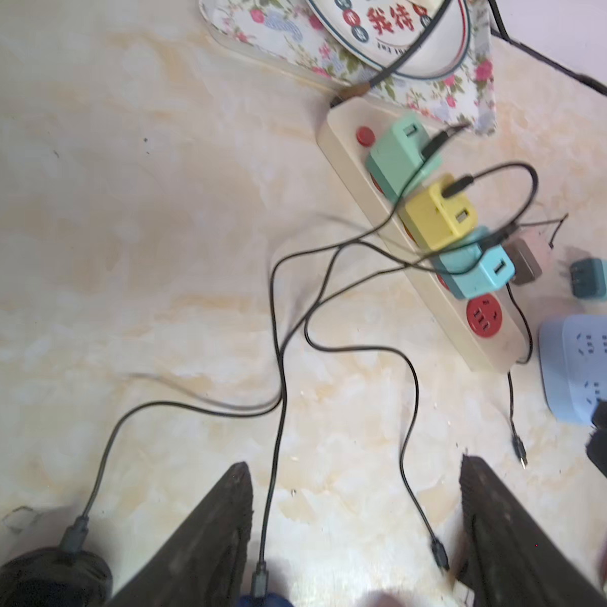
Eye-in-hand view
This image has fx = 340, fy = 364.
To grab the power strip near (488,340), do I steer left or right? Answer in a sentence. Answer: In the photo, the power strip near (488,340) is found to the right of the gripper.
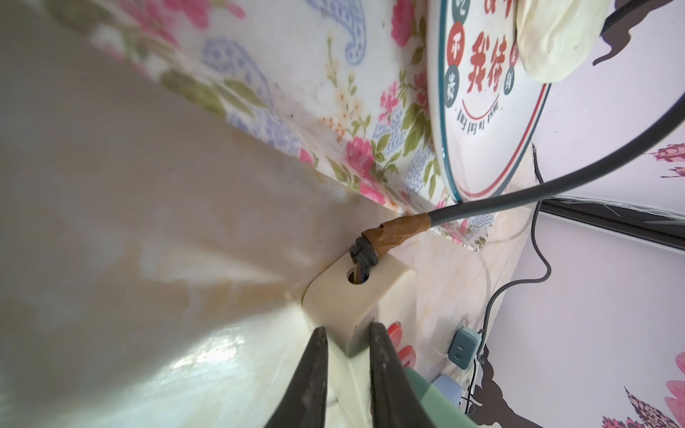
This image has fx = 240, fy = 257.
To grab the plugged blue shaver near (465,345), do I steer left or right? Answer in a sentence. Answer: In the photo, the plugged blue shaver near (465,345) is found to the right of the gripper.
